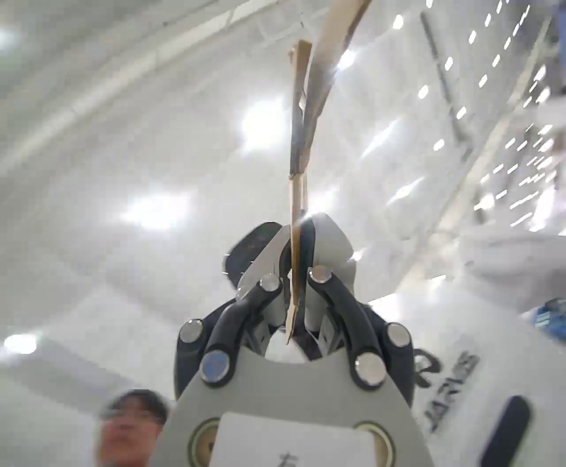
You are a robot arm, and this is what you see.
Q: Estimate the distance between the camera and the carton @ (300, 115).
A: Depth: 9cm.
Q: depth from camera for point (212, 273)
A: Estimated at 371cm.
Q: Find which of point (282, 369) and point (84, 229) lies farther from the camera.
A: Point (84, 229), I'd say.
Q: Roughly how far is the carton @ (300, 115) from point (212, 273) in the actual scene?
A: Looks like 397cm.
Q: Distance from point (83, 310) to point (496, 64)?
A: The distance is about 960cm.
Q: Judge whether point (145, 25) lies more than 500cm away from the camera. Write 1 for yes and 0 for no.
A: 0
